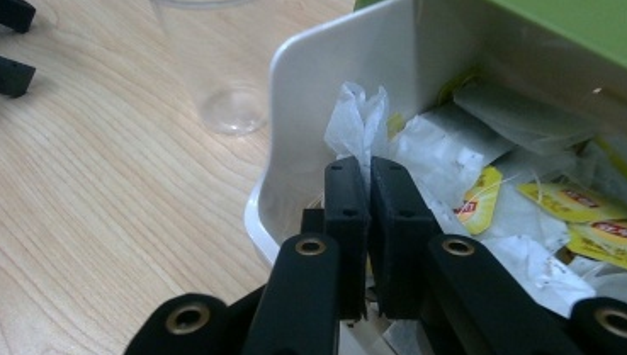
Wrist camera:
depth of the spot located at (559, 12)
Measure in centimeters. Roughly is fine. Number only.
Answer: 9
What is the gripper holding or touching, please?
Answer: A crumpled white tea bag
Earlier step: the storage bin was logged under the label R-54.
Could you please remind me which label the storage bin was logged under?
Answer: The storage bin was logged under the label R-54.
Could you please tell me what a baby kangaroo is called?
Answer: A baby kangaroo is called a joey.
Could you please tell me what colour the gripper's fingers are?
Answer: Black
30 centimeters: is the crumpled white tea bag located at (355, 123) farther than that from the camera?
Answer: No
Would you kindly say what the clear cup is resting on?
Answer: The clear cup is on a light wood-grain table.
